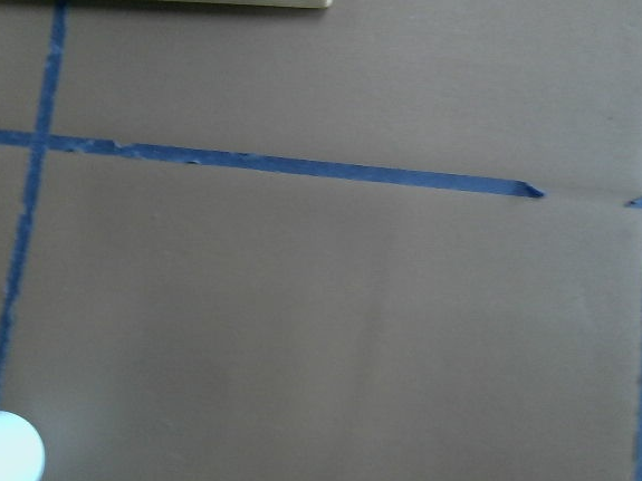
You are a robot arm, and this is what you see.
What is the distance between the camera and point <335, 119>?
Answer: 33.4 centimeters.
Q: distance between point <335, 119> and point <135, 67>?
Answer: 13.4 centimeters.
how about point <58, 150>, is it farther than 19 centimeters from the camera
Return a boolean.
Answer: True
Need depth of point <572, 479> from the camera.
Answer: 30.7 centimeters.
